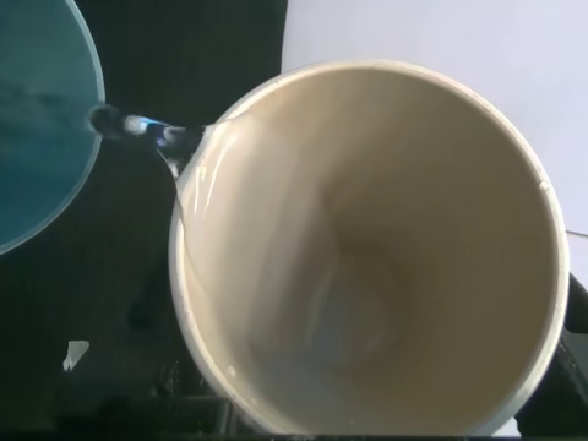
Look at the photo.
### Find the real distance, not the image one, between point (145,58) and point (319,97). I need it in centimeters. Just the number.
20.2

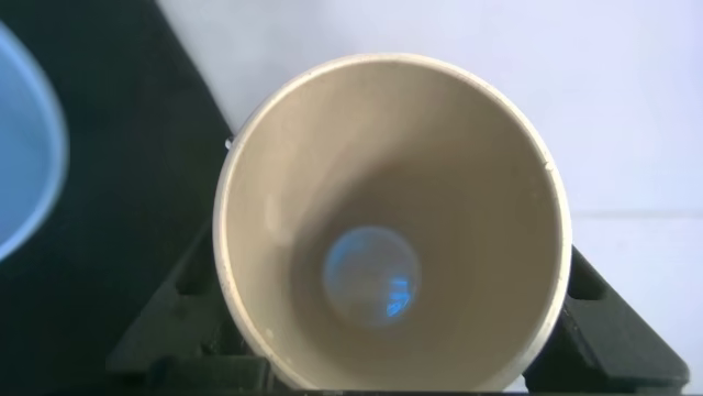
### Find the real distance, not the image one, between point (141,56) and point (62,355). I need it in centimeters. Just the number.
19.4

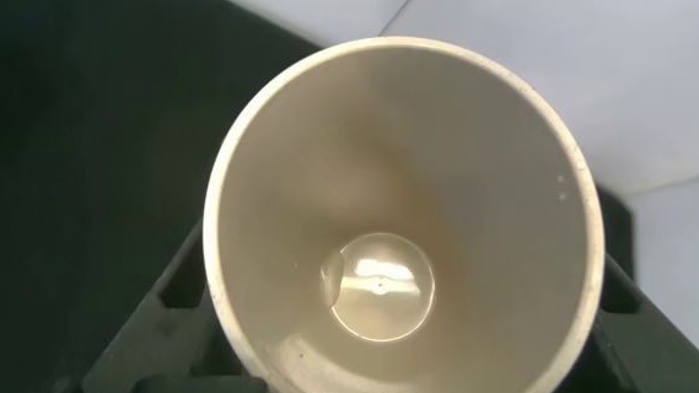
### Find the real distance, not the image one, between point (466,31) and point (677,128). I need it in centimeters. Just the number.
24.8

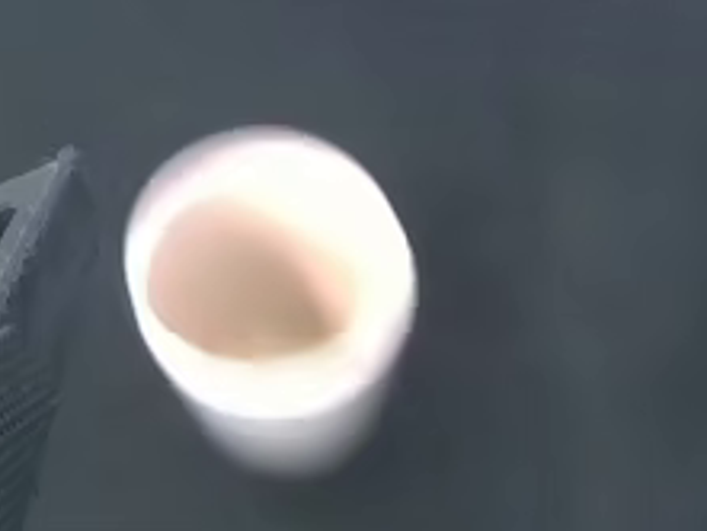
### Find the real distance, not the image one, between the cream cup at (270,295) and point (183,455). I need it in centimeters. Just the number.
6.8

